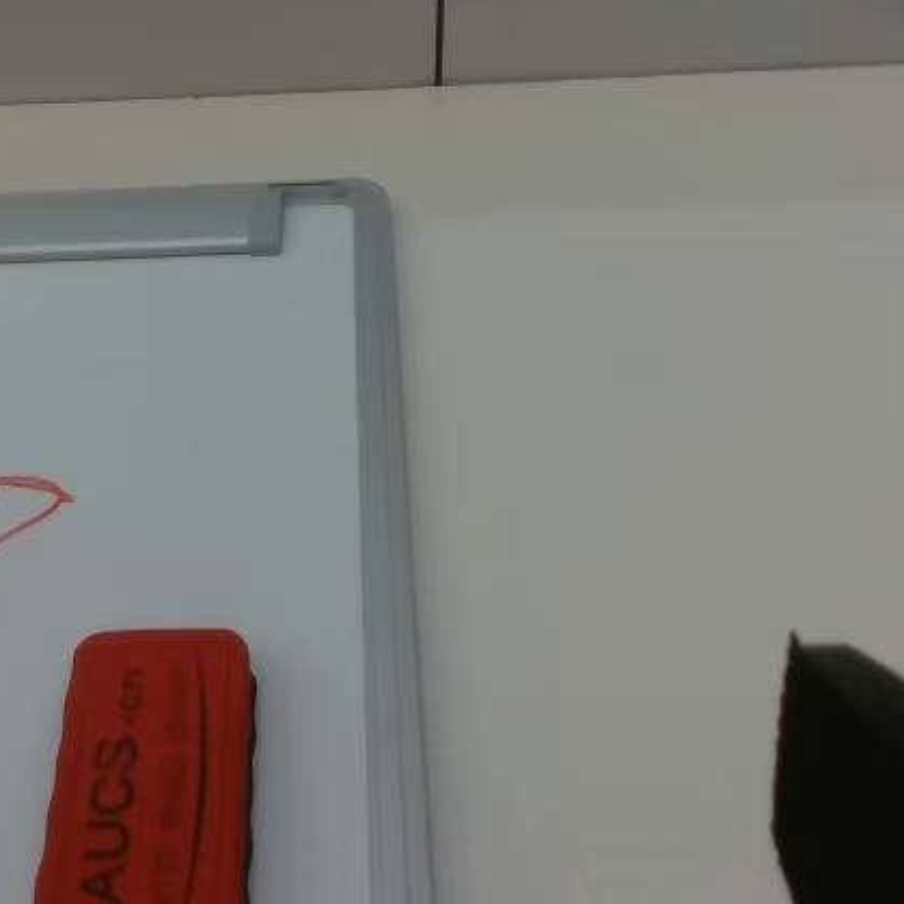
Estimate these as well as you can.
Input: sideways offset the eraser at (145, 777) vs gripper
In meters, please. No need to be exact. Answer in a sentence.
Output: The horizontal offset in the image from the tool tip to the eraser at (145, 777) is 0.04 meters to the left.
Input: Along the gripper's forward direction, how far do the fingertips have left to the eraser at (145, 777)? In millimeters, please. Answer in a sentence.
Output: Along where the gripper points, the separation between its tips and the eraser at (145, 777) is 210 millimeters.
